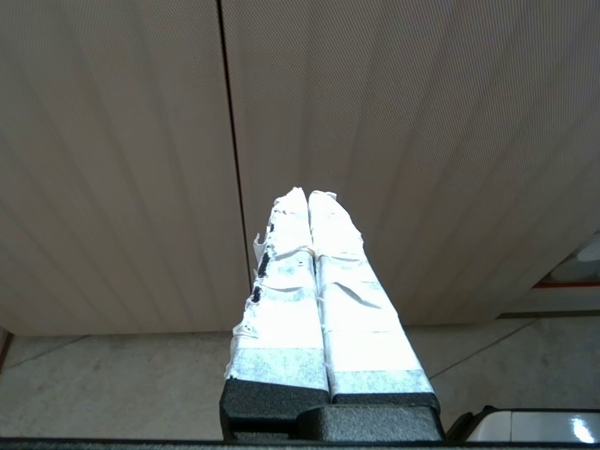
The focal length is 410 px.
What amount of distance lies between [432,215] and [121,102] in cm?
32.0

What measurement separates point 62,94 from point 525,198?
43.2cm

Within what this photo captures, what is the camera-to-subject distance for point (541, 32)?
10.82 inches

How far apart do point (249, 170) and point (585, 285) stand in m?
0.651

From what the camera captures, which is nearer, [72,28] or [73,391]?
[72,28]

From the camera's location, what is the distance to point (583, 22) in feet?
0.892

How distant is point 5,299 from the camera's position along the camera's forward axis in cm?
55.4

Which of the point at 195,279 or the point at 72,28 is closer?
the point at 72,28

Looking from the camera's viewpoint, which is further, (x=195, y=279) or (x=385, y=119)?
(x=195, y=279)

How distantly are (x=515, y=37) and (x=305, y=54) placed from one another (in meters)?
0.137

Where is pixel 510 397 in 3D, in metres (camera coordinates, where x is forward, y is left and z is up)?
(0.707, -0.357, -0.295)

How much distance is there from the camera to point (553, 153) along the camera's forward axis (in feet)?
1.225

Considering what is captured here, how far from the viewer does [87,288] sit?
1.739 ft

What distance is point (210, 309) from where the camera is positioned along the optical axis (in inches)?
23.98

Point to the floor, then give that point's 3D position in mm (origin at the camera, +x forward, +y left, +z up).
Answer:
(122,381), at (681, 309, -272)

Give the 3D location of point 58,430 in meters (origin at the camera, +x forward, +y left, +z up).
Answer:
(0.637, 0.399, -0.340)

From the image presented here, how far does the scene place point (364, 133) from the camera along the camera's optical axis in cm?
33.5

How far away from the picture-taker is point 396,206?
423mm
